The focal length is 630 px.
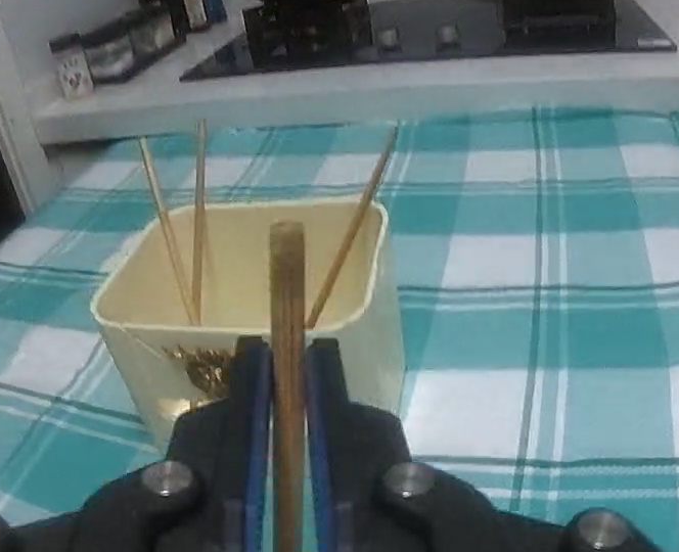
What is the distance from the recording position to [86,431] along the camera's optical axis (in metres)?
0.43

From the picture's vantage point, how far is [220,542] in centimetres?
7.6

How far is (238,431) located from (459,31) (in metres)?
0.96

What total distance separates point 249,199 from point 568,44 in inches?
19.76

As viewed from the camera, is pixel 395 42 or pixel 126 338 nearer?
pixel 126 338

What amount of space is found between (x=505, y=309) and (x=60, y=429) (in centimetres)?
35.2

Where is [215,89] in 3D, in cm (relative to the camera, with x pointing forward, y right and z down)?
(88.4, -18.2, -27.4)

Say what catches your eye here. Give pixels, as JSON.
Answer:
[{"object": "light chopstick", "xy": [285, 402]}]

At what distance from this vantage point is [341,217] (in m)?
0.41

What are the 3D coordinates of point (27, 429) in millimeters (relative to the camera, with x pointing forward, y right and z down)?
(437, -238, 127)

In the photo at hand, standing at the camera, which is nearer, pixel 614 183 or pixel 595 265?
pixel 595 265

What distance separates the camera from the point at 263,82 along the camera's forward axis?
2.848 ft

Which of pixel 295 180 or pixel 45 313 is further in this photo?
pixel 295 180

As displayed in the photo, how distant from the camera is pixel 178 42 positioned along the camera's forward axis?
118.0 centimetres

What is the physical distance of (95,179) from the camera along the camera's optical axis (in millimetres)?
820

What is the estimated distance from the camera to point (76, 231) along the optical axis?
0.70 m

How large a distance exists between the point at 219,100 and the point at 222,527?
82.6cm

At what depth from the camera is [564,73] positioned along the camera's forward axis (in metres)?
0.72
